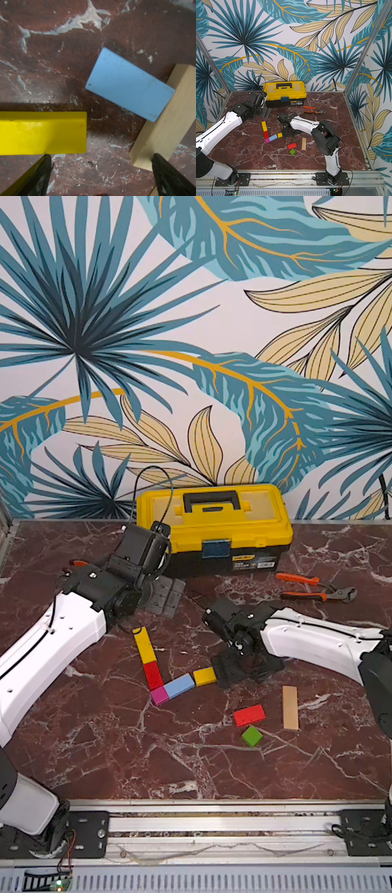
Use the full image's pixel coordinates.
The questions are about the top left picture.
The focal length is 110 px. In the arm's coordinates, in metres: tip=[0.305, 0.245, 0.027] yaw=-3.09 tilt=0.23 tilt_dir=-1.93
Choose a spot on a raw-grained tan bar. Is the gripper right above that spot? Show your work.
Raw-grained tan bar: pixel (174, 115)
Spot straight below the gripper: (100, 147)
Error right in the picture: about 0.058 m
Error up in the picture: about 0.038 m
Picture right, in the arm's axes = (cos(yaw), sin(yaw)) = (cos(-3.09), sin(-3.09)) = (-0.999, -0.052)
Picture up, in the arm's axes = (-sin(yaw), cos(yaw)) = (0.052, -0.999)
Move = error right * picture right + error up * picture up = 0.058 * (-0.999, -0.052) + 0.038 * (0.052, -0.999) = (-0.056, -0.041) m
New position = tip + move = (0.305, 0.245) + (-0.056, -0.041) = (0.249, 0.204) m
Distance to move = sqrt((-0.056)^2 + (-0.041)^2) = 0.069 m
Lined up (within 0.02 m)? 0.069 >= 0.02, so no
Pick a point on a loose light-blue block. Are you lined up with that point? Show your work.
Loose light-blue block: pixel (130, 84)
Spot straight below the gripper: (100, 147)
Error right in the picture: about 0.020 m
Error up in the picture: about 0.061 m
Picture right, in the arm's axes = (cos(yaw), sin(yaw)) = (cos(-3.09), sin(-3.09)) = (-0.999, -0.052)
Picture up, in the arm's axes = (-sin(yaw), cos(yaw)) = (0.052, -0.999)
Move = error right * picture right + error up * picture up = 0.020 * (-0.999, -0.052) + 0.061 * (0.052, -0.999) = (-0.017, -0.062) m
New position = tip + move = (0.305, 0.245) + (-0.017, -0.062) = (0.288, 0.183) m
Distance to move = sqrt((-0.017)^2 + (-0.062)^2) = 0.064 m
Lined up (within 0.02 m)? 0.064 >= 0.02, so no
